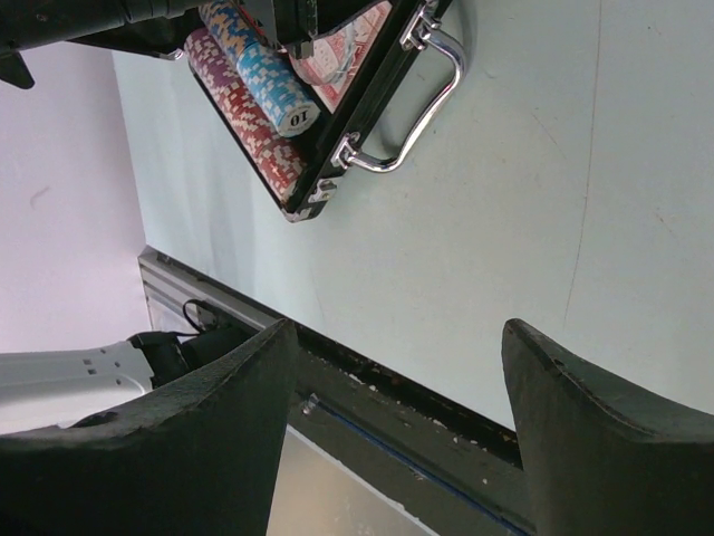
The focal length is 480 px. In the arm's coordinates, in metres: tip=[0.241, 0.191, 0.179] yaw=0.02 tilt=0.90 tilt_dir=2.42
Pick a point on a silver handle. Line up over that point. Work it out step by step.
Silver handle: pixel (424, 34)
Where the gripper would land: (611, 226)
Gap right in the picture ~ -0.107 m
Gap up in the picture ~ 0.105 m
Picture right, in the arm's axes = (cos(yaw), sin(yaw)) = (cos(0.02), sin(0.02)) = (1.000, 0.020)
Picture up, in the arm's axes = (-sin(yaw), cos(yaw)) = (-0.020, 1.000)
Move = gap right * picture right + gap up * picture up = -0.107 * (1.000, 0.020) + 0.105 * (-0.020, 1.000) = (-0.109, 0.103) m
Goal = tip + move = (0.241, 0.191) + (-0.109, 0.103) = (0.132, 0.294) m
Length of the move = sqrt((-0.109)**2 + 0.103**2) = 0.150 m
Lined up to begin with (within 0.02 m)? 0.150 >= 0.02, so no
